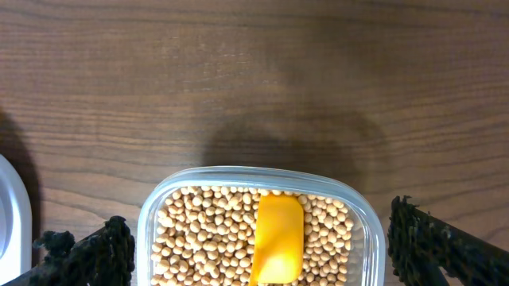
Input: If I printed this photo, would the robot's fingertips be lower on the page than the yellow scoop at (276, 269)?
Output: no
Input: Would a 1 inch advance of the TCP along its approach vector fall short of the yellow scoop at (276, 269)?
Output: yes
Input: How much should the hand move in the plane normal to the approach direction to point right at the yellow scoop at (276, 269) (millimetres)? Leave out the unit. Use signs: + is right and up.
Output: (+15, -69)
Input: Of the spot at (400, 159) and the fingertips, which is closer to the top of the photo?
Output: the spot at (400, 159)
